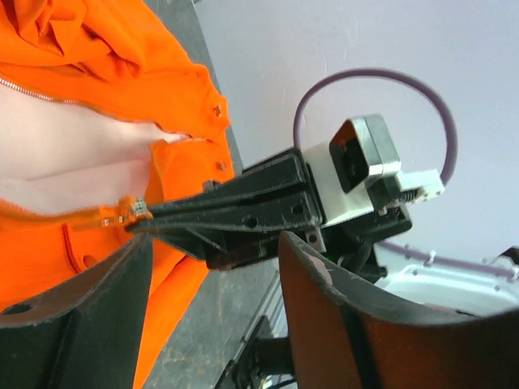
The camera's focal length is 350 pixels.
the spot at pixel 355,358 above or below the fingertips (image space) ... below
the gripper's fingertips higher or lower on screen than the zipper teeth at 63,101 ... lower
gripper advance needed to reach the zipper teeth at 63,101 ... 8.9 inches
